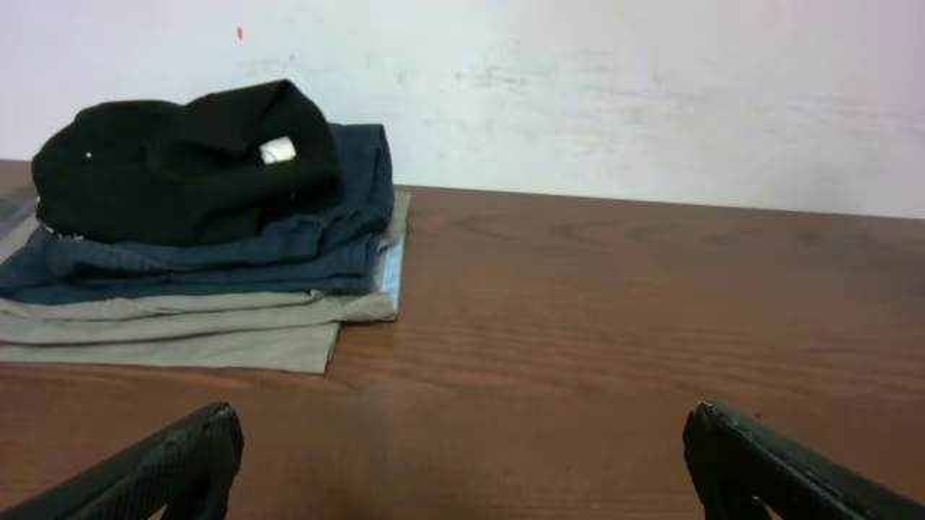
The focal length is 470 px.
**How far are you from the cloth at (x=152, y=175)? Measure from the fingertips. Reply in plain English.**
From the end effector fingertips to the cloth at (x=152, y=175) it is 376 millimeters.

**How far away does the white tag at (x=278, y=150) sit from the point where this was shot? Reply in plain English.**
The white tag at (x=278, y=150) is at a depth of 419 millimeters.

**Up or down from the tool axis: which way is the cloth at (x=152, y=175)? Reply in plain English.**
In gripper coordinates, pointing straight at the cloth at (x=152, y=175) requires the gripper to move down.

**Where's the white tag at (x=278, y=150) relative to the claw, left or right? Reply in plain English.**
To center on the white tag at (x=278, y=150), the arm must translate left.

